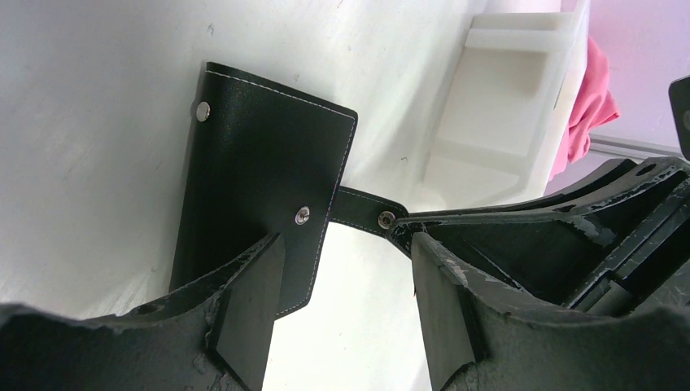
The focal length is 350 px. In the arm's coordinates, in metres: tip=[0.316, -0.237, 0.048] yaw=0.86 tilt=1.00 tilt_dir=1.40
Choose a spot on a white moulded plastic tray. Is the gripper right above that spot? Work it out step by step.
White moulded plastic tray: pixel (504, 98)
Where the gripper would land: (303, 223)
Offset right in the image ~ 0.181 m
Offset up in the image ~ 0.036 m
Image right, in the arm's axes = (cos(yaw), sin(yaw)) = (cos(0.86), sin(0.86)) = (0.652, 0.758)
Image up, in the arm's axes = (-sin(yaw), cos(yaw)) = (-0.758, 0.652)
Move = offset right * image right + offset up * image up = 0.181 * (0.652, 0.758) + 0.036 * (-0.758, 0.652) = (0.091, 0.161) m
Target = tip + move = (0.316, -0.237) + (0.091, 0.161) = (0.407, -0.076) m
Length of the move = sqrt(0.091**2 + 0.161**2) = 0.185 m
Lined up (within 0.02 m)? 0.185 >= 0.02, so no
